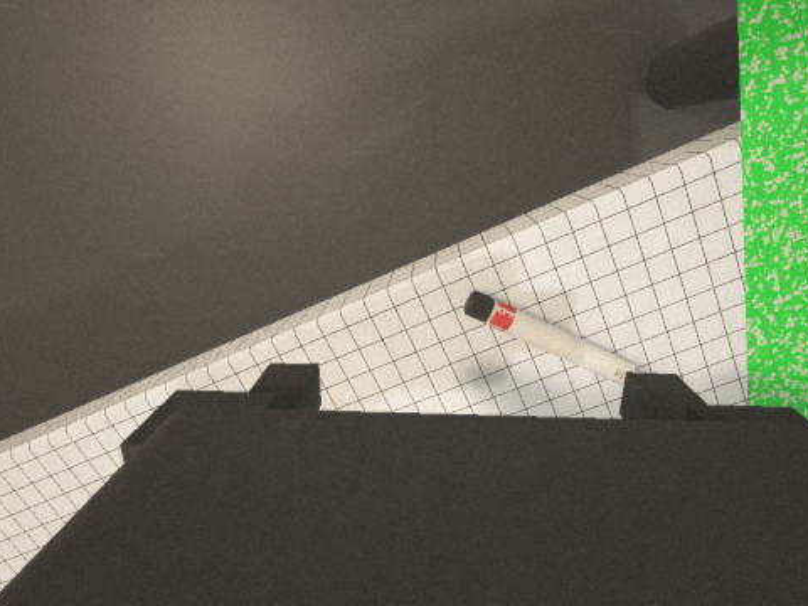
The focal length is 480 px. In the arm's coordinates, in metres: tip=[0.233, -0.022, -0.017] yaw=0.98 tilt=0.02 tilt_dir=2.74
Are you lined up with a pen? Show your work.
Pen: at (547, 337)
Spot straight below the gripper: (461, 316)
Error right in the picture ≈ 0.030 m
Error up in the picture ≈ -0.003 m
Picture right, in the arm's axes = (cos(yaw), sin(yaw)) = (cos(0.98), sin(0.98)) = (0.557, 0.830)
Picture up, in the arm's axes = (-sin(yaw), cos(yaw)) = (-0.830, 0.557)
Move = error right × picture right + error up × picture up = 0.030 × (0.557, 0.830) + (-0.003) × (-0.830, 0.557) = (0.019, 0.023) m
New position = tip + move = (0.233, -0.022) + (0.019, 0.023) = (0.252, 0.001) m
Length of the move = √(0.019² + 0.023²) = 0.030 m
Lined up (within 0.02 m)? 0.030 ≥ 0.02, so no
